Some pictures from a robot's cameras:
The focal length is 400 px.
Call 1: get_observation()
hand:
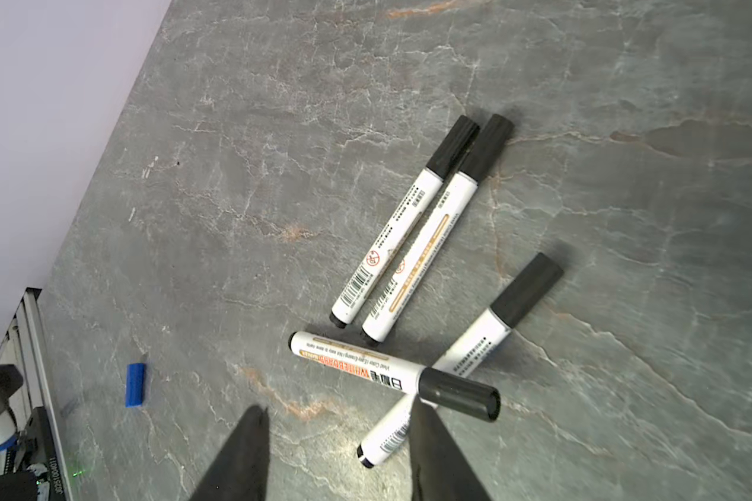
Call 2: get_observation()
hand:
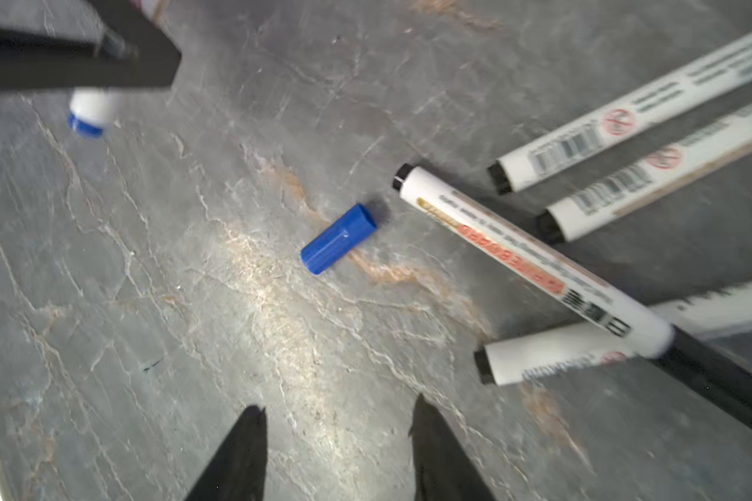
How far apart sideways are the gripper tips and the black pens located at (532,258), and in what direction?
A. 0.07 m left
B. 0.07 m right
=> B
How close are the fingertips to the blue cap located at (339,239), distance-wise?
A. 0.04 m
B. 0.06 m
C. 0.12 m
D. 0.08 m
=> D
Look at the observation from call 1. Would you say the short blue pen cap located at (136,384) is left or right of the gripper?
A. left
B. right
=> A
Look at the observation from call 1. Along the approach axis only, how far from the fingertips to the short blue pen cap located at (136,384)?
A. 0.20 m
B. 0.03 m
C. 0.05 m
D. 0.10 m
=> A
